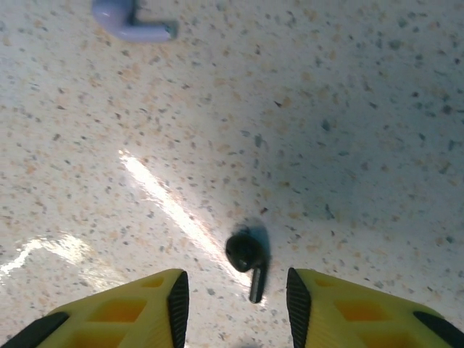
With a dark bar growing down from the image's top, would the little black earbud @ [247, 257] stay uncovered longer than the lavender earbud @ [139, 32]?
yes
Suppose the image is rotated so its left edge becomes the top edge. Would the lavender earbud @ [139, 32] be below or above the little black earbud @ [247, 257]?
above
